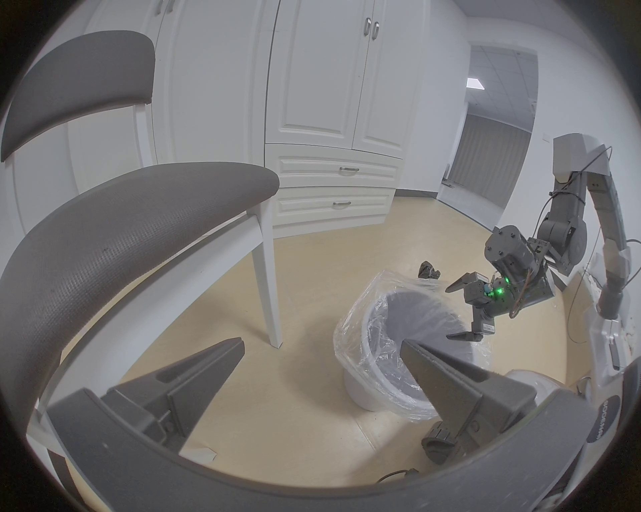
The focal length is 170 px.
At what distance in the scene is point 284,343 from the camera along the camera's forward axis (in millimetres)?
453

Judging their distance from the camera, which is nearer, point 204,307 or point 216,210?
point 216,210

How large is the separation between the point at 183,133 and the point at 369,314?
2.492ft

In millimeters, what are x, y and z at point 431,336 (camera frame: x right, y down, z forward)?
(235, 167, 305)

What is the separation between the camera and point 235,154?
1.773ft

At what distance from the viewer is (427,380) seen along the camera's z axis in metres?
0.061

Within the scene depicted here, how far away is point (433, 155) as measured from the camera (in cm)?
168.2

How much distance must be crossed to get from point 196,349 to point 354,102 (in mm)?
1077

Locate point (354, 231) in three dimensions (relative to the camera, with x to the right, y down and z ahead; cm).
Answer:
(20.8, -15.6, 102.1)

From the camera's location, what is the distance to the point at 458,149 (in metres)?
4.127

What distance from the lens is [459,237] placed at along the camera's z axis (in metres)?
1.199

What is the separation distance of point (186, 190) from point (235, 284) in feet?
1.787

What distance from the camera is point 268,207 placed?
0.707 feet

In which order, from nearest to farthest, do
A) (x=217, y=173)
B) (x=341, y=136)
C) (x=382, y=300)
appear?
1. (x=217, y=173)
2. (x=382, y=300)
3. (x=341, y=136)

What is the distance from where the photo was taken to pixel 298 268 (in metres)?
0.711

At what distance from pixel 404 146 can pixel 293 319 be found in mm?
1048

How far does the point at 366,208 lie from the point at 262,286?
87.3 centimetres

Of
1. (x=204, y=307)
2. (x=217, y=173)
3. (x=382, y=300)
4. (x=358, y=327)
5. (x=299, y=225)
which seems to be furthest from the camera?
(x=299, y=225)

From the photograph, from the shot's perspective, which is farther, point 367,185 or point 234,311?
point 367,185

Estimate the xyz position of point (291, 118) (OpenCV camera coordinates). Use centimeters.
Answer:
(-10.6, -52.7, 54.4)

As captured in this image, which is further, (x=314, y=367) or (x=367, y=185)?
(x=367, y=185)

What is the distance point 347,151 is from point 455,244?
1.037 meters

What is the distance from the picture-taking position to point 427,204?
1.832m
